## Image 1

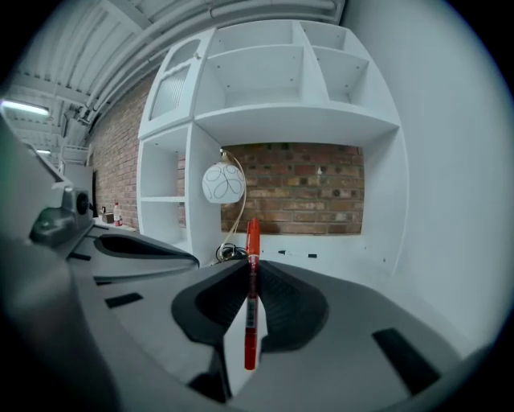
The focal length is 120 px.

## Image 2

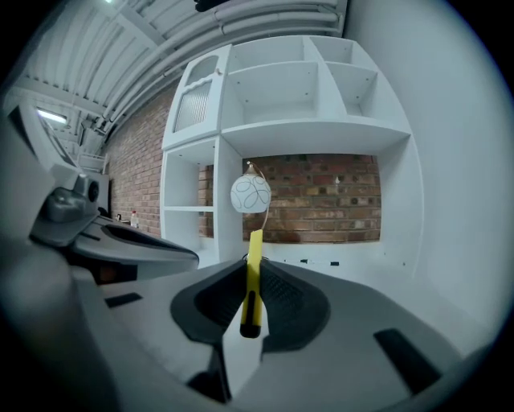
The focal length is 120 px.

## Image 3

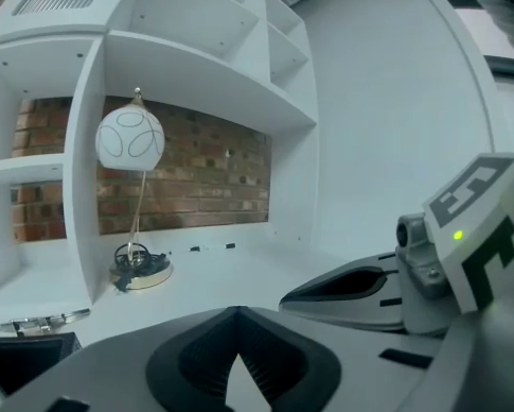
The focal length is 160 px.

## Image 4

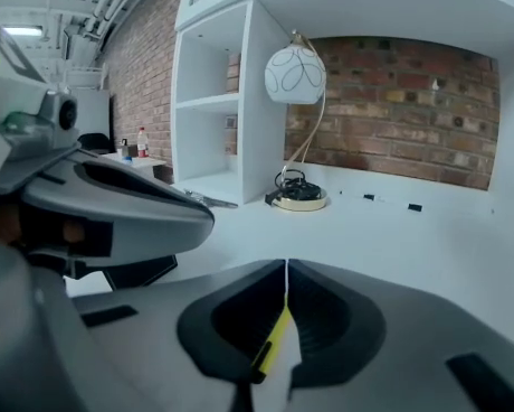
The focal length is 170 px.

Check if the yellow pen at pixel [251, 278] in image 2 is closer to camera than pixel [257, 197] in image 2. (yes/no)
yes
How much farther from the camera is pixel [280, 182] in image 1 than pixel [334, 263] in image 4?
0.365 m
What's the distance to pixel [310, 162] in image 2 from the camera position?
about 0.578 m
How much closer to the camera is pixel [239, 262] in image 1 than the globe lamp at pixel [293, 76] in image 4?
0.139 m
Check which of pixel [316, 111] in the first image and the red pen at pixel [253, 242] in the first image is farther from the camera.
pixel [316, 111] in the first image
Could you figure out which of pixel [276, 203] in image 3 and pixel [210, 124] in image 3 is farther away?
pixel [276, 203] in image 3
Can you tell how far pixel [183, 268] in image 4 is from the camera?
about 0.228 m
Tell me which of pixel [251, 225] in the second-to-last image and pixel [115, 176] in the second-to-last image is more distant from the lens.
pixel [251, 225] in the second-to-last image
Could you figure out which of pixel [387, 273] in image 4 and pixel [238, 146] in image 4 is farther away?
pixel [238, 146] in image 4
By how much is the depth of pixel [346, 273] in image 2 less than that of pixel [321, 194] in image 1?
0.204 m
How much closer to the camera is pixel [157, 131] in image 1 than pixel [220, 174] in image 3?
0.325 m
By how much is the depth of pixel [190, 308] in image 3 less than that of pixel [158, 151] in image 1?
0.230 m
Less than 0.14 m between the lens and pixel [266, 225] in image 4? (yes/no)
no
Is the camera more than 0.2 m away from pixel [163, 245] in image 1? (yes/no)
no
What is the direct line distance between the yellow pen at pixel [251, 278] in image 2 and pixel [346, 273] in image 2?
about 0.471 m
